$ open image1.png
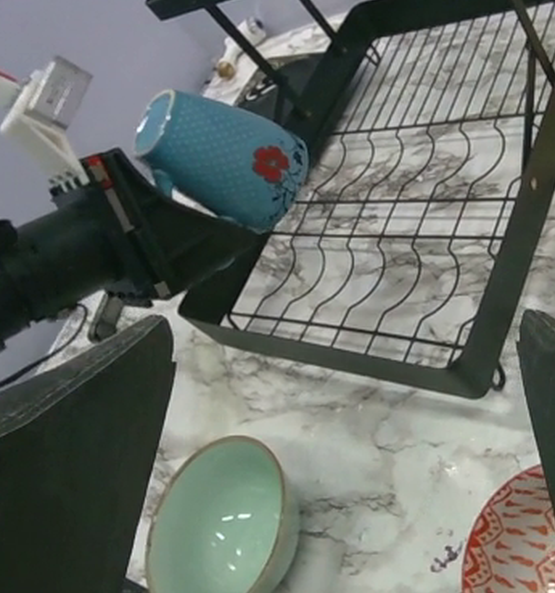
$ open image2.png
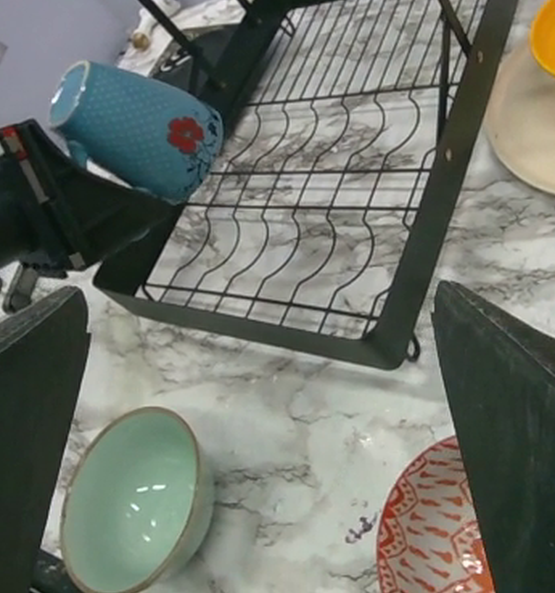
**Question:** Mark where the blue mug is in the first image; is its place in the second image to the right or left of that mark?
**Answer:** left

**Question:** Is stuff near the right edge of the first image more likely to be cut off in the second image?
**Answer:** no

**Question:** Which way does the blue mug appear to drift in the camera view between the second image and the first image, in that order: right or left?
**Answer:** right

